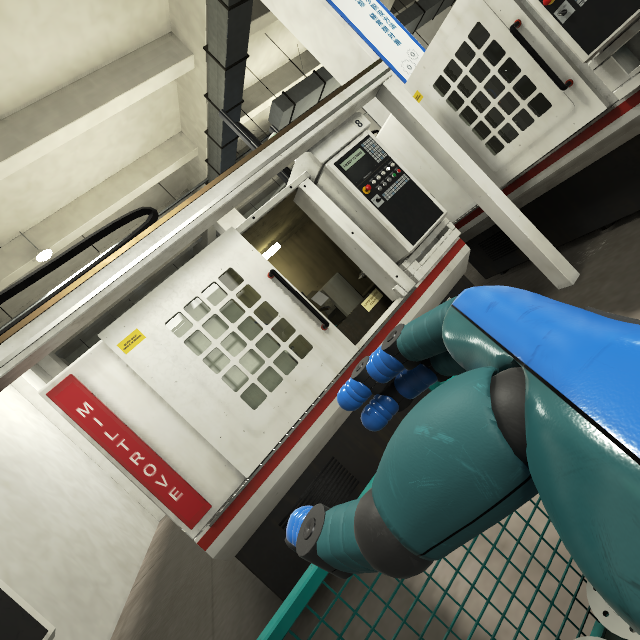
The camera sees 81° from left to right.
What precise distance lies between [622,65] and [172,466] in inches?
123.95

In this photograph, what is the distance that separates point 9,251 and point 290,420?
9.90 meters

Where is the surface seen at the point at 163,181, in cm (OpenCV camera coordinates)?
(-496.0, -439.0, 1179.9)

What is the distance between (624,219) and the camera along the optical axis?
109.22 inches

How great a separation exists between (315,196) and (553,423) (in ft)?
8.52

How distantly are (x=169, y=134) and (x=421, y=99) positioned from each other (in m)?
9.50

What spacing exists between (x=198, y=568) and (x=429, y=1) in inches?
615.70

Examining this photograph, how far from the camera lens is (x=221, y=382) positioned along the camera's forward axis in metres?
2.03

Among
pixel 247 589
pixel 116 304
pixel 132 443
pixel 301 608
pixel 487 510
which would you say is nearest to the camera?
pixel 487 510

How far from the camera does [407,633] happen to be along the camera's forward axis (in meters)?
1.51

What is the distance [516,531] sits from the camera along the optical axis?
1.48 m

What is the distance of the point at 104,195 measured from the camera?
375.43 inches

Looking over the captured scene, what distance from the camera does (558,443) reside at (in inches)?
2.39

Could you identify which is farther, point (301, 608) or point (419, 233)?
point (419, 233)

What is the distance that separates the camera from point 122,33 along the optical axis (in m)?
6.91

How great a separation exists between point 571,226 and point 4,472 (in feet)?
26.97

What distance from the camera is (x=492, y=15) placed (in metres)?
2.18

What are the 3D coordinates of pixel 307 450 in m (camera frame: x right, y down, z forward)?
(-0.072, 0.757, 2.158)

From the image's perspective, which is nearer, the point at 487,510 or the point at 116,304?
the point at 487,510

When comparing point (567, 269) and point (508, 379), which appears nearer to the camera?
point (508, 379)

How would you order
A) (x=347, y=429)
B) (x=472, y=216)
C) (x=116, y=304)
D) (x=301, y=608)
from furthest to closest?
(x=116, y=304), (x=472, y=216), (x=347, y=429), (x=301, y=608)

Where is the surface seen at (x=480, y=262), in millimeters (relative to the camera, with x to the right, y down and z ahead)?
(1678, -601, 3893)

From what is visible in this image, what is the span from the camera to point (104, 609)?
5.10 meters
